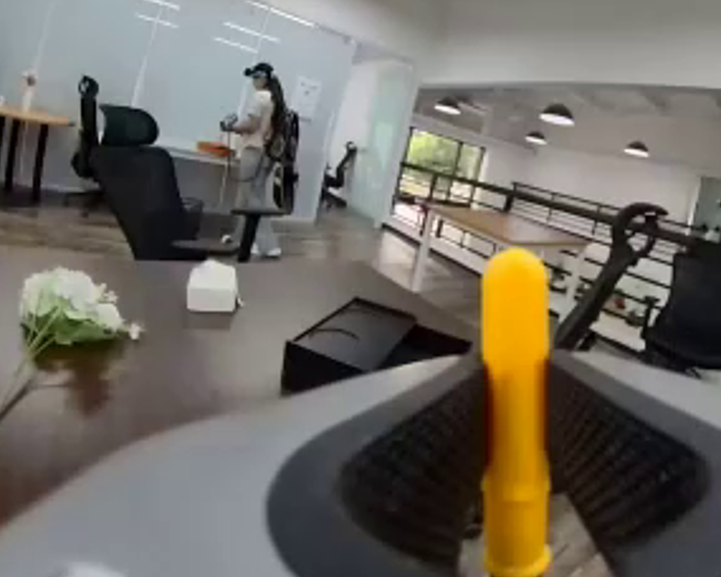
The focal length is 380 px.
Operator: Find the distance between the spot at [686, 82] and the camera. I need it in m. Roughly is fine.
Robot: 1.7 metres.
Operator: Which sits closer to the camera, the spot at [226, 198] or the spot at [320, 87], in this frame?
Robot: The spot at [226, 198].
Operator: Of the spot at [226, 79] and the spot at [474, 449], which is a longer way from the camera?
Robot: The spot at [226, 79].
Operator: how far away is the spot at [271, 320] from the camera in this shot
I need it in m. Roughly is fine.
Robot: 0.8 metres.
Operator: What is the depth value of the spot at [446, 117] in m? Roughly is fine.
Robot: 5.1 metres.
